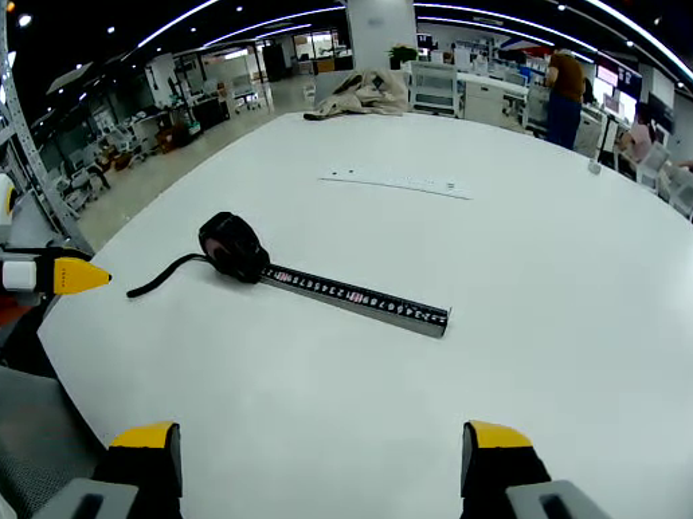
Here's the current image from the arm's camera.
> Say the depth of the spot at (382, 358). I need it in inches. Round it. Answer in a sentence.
The spot at (382, 358) has a depth from the camera of 10 in.
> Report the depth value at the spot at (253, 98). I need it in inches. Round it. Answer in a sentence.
The range from the camera to the spot at (253, 98) is 201 in.
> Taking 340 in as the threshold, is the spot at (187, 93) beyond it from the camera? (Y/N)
N.
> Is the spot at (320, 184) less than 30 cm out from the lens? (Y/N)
N.
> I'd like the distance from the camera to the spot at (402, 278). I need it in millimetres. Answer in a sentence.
The distance between the lens and the spot at (402, 278) is 343 mm.
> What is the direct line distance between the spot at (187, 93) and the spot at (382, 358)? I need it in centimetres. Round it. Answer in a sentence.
The straight-line distance between the spot at (187, 93) and the spot at (382, 358) is 573 cm.
